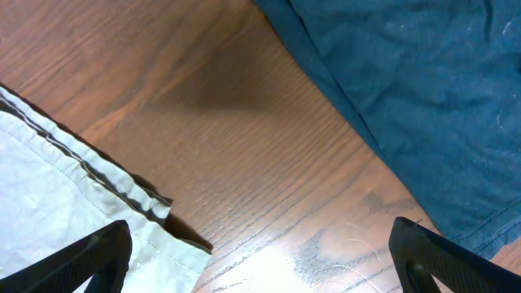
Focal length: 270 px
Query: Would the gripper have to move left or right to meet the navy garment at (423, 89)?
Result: right
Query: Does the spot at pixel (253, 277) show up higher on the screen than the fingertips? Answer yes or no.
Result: No
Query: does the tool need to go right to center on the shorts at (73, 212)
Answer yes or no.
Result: No
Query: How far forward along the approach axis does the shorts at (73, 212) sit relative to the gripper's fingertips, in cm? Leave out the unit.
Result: 11.5
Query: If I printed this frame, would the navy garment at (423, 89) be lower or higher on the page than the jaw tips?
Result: Higher
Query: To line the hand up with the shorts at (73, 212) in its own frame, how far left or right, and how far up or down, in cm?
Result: left by 16.6, down by 8.1
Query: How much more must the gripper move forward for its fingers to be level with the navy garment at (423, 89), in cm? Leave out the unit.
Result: 15.7
